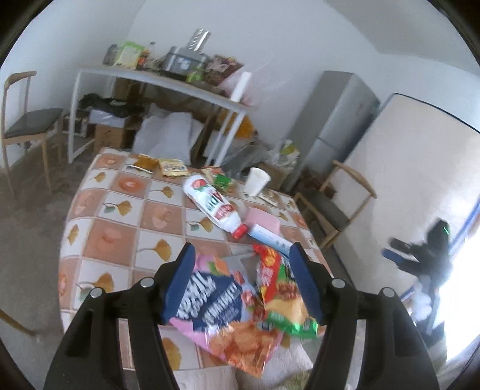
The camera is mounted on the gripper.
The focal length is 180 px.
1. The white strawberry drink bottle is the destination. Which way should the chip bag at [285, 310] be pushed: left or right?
Left
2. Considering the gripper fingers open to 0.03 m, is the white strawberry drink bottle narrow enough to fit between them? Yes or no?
No
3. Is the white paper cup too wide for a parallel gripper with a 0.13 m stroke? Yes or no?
No
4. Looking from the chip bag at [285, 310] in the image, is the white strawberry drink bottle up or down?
Up
